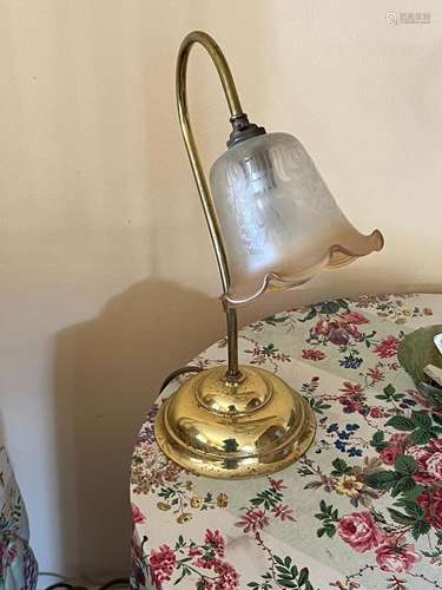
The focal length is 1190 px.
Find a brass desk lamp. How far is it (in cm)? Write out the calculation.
Pixel: (251, 261)
Endpoints: (219, 48), (237, 477)
Apparent span = √((237 - 219)² + (477 - 48)²) = 429 px
Actual span ≈ 37.8 cm
Distance from the camera = focal length · actual span / apparent span = 1190 · 37.8 / 429 = 104.9 cm
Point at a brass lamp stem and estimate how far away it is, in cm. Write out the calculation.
Pixel: (202, 177)
Endpoints: (197, 31), (232, 380)
Apparent span = √((232 - 197)² + (380 - 31)²) = 351 px
Actual span ≈ 32.3 cm
Distance from the camera = focal length · actual span / apparent span = 1190 · 32.3 / 351 = 109.5 cm
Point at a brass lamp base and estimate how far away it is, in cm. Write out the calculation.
Pixel: (235, 424)
Endpoints: (156, 426), (315, 423)
Apparent span = √((315 - 156)² + (426 - 423)²) = 159 px
Actual span ≈ 15.6 cm
Distance from the camera = focal length · actual span / apparent span = 1190 · 15.6 / 159 = 116.8 cm
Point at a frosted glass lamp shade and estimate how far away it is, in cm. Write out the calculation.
Pixel: (278, 217)
Endpoints: (237, 144), (312, 275)
Apparent span = √((312 - 237)² + (275 - 144)²) = 151 px
Actual span ≈ 13.1 cm
Distance from the camera = focal length · actual span / apparent span = 1190 · 13.1 / 151 = 103.2 cm
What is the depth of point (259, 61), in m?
1.346
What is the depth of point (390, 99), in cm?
137.4
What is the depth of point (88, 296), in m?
1.491
